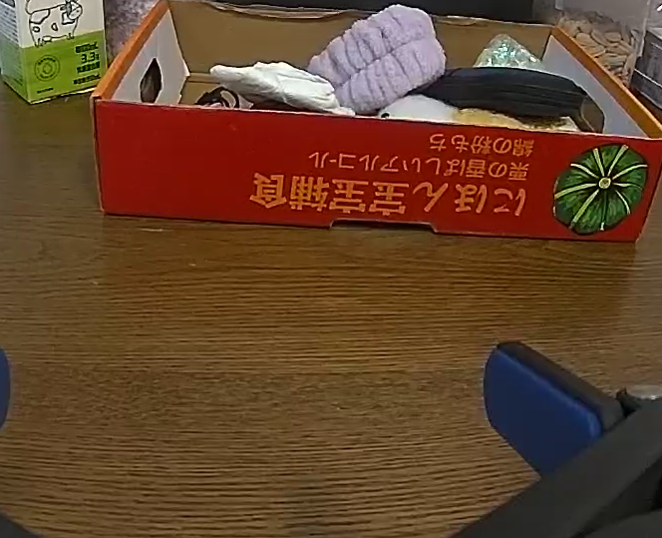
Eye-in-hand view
Q: Estimate the distance that separates point x=343, y=428 and point x=465, y=454.
(a) 10 cm
(b) 5 cm
(c) 19 cm
(d) 38 cm
A: b
Q: Estimate the distance that separates point x=549, y=87 and point x=223, y=328.
(a) 24 cm
(b) 43 cm
A: a
Q: Estimate the distance that separates point x=550, y=150 and point x=361, y=186.
(a) 1 cm
(b) 5 cm
(c) 2 cm
(d) 11 cm
A: d
Q: Give me the depth of point x=530, y=427.
(a) 25 cm
(b) 12 cm
(c) 3 cm
(d) 6 cm
A: b
Q: For my depth test, please say which of point x=361, y=186 and point x=223, y=328 is the farther object.
(a) point x=361, y=186
(b) point x=223, y=328
A: a
Q: Is the camera closer to point x=465, y=454 than to point x=550, y=150?
(a) No
(b) Yes
A: b
